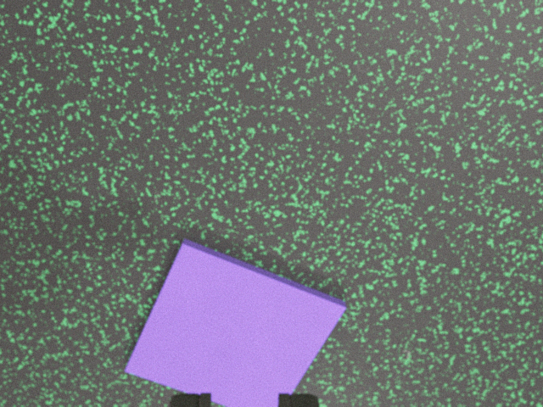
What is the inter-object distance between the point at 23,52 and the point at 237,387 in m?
0.17

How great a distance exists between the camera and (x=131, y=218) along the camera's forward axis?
24.5cm

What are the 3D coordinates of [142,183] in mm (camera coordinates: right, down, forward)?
(-52, -8, 237)

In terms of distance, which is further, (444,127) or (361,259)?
(361,259)

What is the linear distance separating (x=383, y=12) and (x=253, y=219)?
0.09 metres

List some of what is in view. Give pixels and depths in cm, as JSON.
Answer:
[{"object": "tile", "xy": [232, 330], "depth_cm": 26.5}]

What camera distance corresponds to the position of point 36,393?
0.948 ft

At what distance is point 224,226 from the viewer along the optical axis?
9.68 inches

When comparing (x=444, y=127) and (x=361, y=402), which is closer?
(x=444, y=127)

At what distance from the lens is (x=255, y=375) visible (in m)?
0.28

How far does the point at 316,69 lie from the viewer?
0.22 meters

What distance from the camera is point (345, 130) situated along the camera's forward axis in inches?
8.90

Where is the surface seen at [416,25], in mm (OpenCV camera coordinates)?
(51, -62, 208)

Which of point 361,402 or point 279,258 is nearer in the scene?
point 279,258

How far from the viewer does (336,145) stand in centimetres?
22.9

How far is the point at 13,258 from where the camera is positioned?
0.25 meters

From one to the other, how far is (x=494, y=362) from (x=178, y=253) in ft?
0.51

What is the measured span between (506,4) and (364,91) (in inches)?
2.21
